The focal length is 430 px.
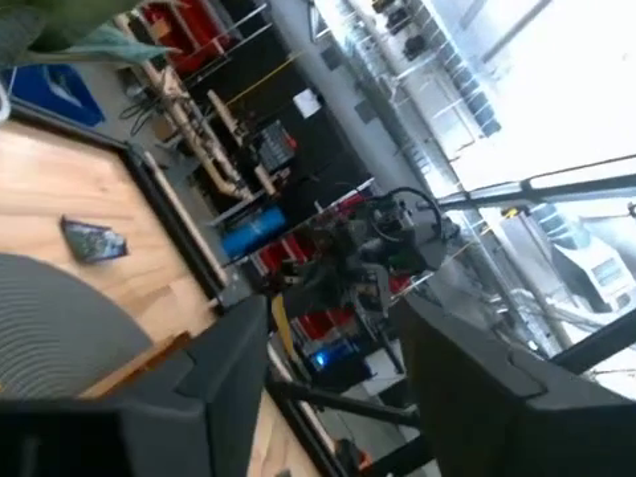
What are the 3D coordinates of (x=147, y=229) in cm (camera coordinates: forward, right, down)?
(66.8, -27.1, -1.4)

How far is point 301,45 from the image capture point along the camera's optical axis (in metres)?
4.86

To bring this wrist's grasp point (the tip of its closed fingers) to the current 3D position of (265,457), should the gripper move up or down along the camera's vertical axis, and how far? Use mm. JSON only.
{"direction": "down", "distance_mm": 284}

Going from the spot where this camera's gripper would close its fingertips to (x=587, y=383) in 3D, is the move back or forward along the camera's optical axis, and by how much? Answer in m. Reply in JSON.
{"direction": "back", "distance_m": 0.046}

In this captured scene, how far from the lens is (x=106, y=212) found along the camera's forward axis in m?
0.57

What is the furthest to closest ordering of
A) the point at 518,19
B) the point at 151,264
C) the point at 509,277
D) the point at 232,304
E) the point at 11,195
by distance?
the point at 509,277, the point at 518,19, the point at 232,304, the point at 151,264, the point at 11,195

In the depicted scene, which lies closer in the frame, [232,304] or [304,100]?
[232,304]

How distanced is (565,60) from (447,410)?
375.6 centimetres

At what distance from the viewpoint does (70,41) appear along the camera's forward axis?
298mm

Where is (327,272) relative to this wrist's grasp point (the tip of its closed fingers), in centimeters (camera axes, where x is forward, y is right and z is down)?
(42.6, 0.7, 2.2)

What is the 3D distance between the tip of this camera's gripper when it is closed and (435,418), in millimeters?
34

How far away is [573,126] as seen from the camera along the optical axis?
328.0cm

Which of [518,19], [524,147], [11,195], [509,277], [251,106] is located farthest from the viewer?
[251,106]

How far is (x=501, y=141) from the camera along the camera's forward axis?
13.047 feet

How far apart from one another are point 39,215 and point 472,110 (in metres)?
4.22

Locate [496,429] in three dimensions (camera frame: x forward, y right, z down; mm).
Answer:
(65, 27, 29)

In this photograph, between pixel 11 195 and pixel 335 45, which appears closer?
pixel 11 195

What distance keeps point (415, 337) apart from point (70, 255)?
0.44 m

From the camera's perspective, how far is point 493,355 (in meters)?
0.07

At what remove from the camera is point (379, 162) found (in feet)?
15.75

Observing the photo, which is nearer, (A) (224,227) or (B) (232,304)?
(B) (232,304)

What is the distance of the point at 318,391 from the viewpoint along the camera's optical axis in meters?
0.76

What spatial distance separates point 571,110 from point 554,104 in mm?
165

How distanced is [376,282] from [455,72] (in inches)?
162.20

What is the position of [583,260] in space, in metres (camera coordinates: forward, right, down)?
(3.773, 2.276, 0.188)

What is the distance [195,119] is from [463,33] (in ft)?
9.76

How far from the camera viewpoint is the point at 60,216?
45.5 centimetres
